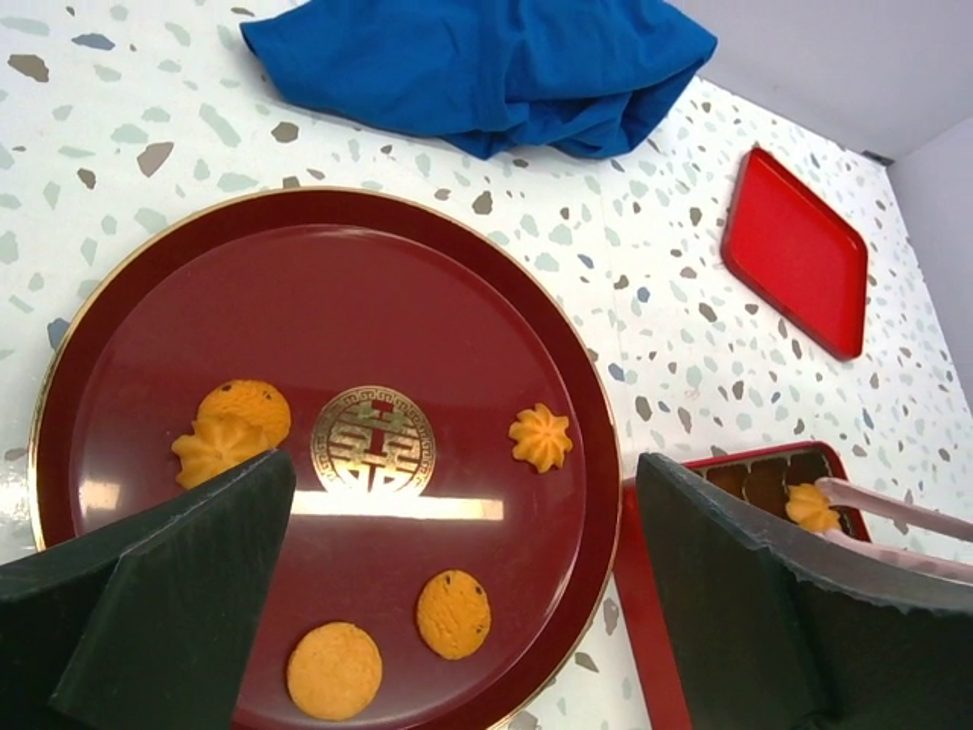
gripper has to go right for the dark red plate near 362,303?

no

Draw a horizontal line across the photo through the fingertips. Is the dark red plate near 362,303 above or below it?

above

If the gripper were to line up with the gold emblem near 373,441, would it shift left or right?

left

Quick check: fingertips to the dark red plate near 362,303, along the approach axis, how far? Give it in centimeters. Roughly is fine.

19

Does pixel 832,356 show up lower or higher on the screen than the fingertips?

higher

